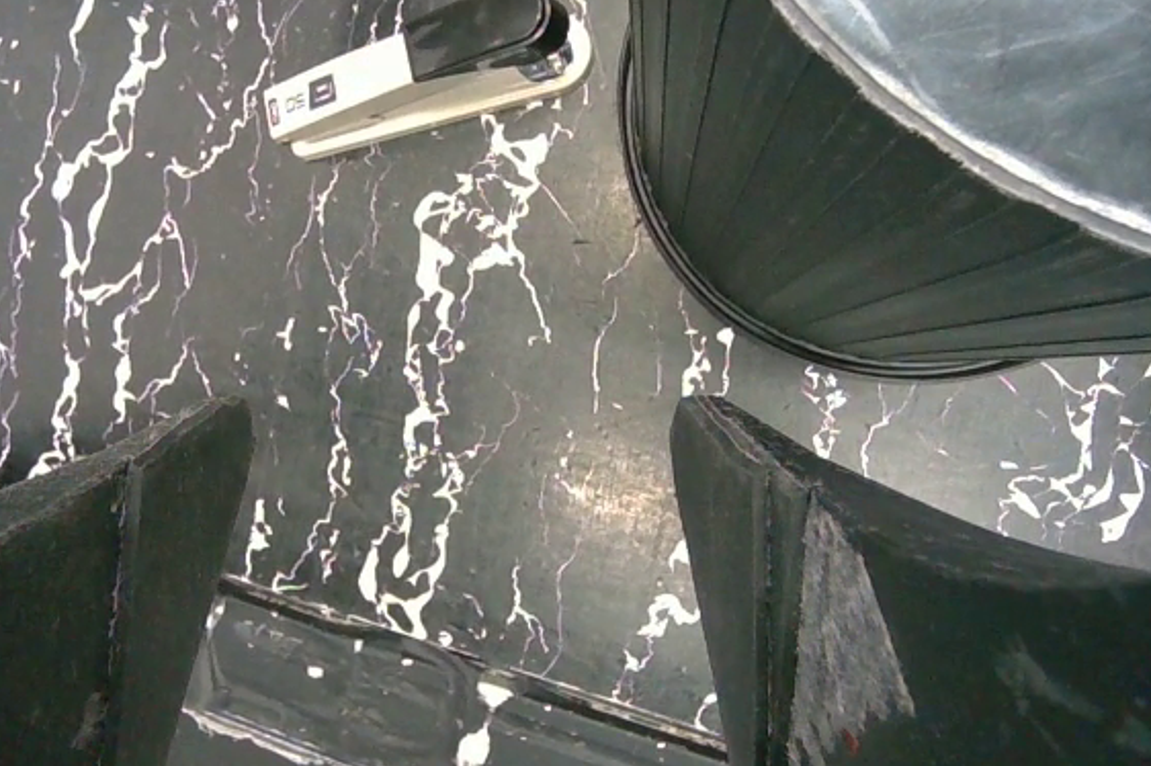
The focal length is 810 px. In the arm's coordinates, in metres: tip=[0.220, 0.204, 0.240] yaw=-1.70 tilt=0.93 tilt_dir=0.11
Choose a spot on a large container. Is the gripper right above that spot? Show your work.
Large container: pixel (891, 136)
Where the gripper would land: (621, 363)
Offset right in the image ~ 0.067 m
Offset up in the image ~ 0.038 m
Image right, in the arm's axes = (cos(yaw), sin(yaw)) = (cos(-1.70), sin(-1.70)) = (-0.129, -0.992)
Image up, in the arm's axes = (-sin(yaw), cos(yaw)) = (0.992, -0.129)
Move = offset right * image right + offset up * image up = 0.067 * (-0.129, -0.992) + 0.038 * (0.992, -0.129) = (0.029, -0.071) m
New position = tip + move = (0.220, 0.204) + (0.029, -0.071) = (0.249, 0.133) m
Length of the move = sqrt(0.029**2 + (-0.071)**2) = 0.077 m
Lined up (within 0.02 m)? 0.077 >= 0.02, so no
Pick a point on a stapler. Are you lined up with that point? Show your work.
Stapler: pixel (498, 50)
Where the gripper would land: (621, 363)
Offset right in the image ~ -0.041 m
Offset up in the image ~ 0.127 m
Image right, in the arm's axes = (cos(yaw), sin(yaw)) = (cos(-1.70), sin(-1.70)) = (-0.129, -0.992)
Image up, in the arm's axes = (-sin(yaw), cos(yaw)) = (0.992, -0.129)
Move = offset right * image right + offset up * image up = -0.041 * (-0.129, -0.992) + 0.127 * (0.992, -0.129) = (0.131, 0.024) m
New position = tip + move = (0.220, 0.204) + (0.131, 0.024) = (0.351, 0.228) m
Length of the move = sqrt(0.131**2 + 0.024**2) = 0.133 m
Lined up (within 0.02 m)? 0.133 >= 0.02, so no
